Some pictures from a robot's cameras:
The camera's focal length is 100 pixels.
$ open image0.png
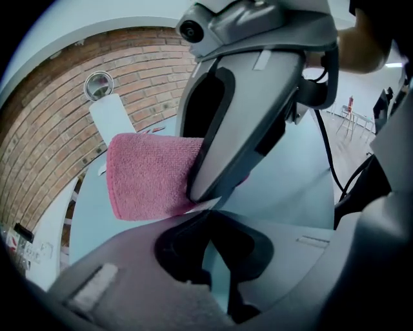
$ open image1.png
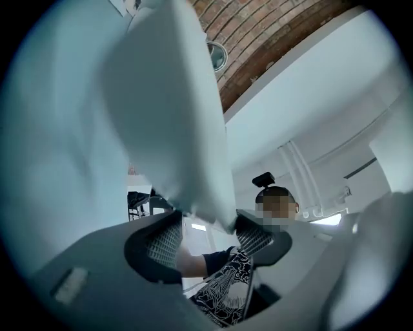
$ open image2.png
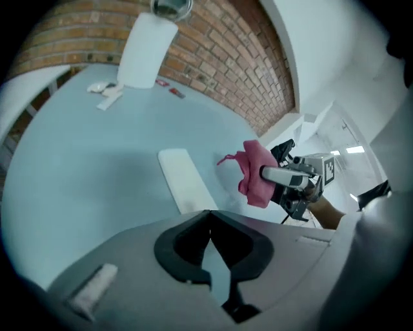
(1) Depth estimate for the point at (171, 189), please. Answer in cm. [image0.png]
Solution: 6.6
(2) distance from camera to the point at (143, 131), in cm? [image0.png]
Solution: 49.8
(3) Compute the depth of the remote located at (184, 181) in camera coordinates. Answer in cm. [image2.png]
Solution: 16.2
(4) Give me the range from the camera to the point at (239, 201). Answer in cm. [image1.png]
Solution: 250.0
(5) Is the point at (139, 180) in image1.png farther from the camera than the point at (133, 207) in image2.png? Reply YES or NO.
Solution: YES
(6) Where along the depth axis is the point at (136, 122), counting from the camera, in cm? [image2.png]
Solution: 16.9
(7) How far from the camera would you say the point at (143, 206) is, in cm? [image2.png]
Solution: 10.7
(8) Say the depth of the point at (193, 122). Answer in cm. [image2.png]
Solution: 29.7
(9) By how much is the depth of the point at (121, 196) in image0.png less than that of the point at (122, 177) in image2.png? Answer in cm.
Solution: 4.7
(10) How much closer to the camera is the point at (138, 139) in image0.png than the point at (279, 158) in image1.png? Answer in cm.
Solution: 161.8
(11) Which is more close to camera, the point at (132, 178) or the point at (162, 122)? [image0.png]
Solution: point at (132, 178)
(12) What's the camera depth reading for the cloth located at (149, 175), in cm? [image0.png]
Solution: 6.3
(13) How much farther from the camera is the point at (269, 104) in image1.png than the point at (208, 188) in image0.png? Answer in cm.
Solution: 52.6
